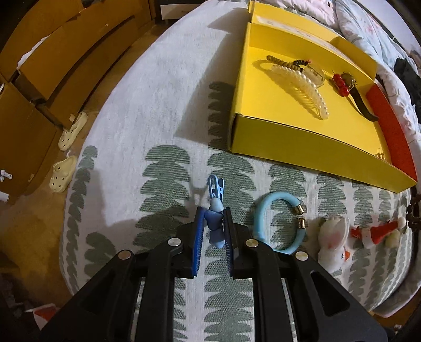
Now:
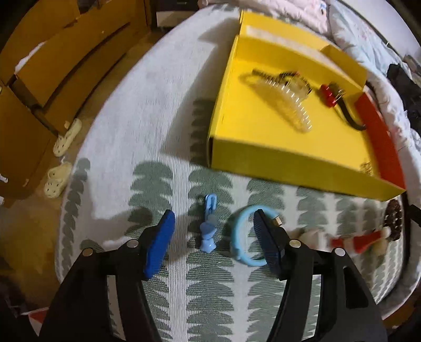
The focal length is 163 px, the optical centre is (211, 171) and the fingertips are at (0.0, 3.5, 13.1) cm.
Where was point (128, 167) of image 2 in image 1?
[139, 152]
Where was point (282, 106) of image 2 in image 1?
[299, 93]
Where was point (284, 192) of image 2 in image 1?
[305, 179]
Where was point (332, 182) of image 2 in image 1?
[351, 169]
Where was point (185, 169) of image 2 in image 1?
[204, 152]
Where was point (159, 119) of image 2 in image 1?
[174, 103]
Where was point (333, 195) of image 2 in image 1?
[351, 183]
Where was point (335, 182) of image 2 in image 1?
[353, 170]
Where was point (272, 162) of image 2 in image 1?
[297, 144]
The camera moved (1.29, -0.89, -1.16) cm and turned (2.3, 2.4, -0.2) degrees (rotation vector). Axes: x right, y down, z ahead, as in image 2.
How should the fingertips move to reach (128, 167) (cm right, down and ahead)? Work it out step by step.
In image 1: (139, 152)
Lens distortion: small
With the camera's turn undone = (139, 152) rotated by (-2.3, -2.4, 0.2) degrees = (131, 158)
Parallax in y = 158 - 167 = -9 px, too small to triangulate
Depth by eye ~ 16.5 cm
Right of the camera ~ -9.3 cm
Down from the camera ~ -0.4 cm
From the fingertips = (right, down, depth) - fingertips = (-9.3, -0.4, 16.5) - (0.0, 3.5, 13.1) = (-9.3, -3.9, 3.4) cm
Is that point where the fingertips would close? no
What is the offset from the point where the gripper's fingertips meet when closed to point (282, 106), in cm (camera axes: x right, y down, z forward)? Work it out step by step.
In image 1: (299, 93)
Lens distortion: too large to triangulate
Depth by eye ~ 21.2 cm
Right of the camera ~ 10.6 cm
Down from the camera ~ -9.6 cm
From the fingertips = (right, down, depth) - fingertips = (10.6, -9.6, 21.2) - (0.0, 3.5, 13.1) = (10.6, -13.1, 8.1) cm
Is that point where the fingertips would close? no
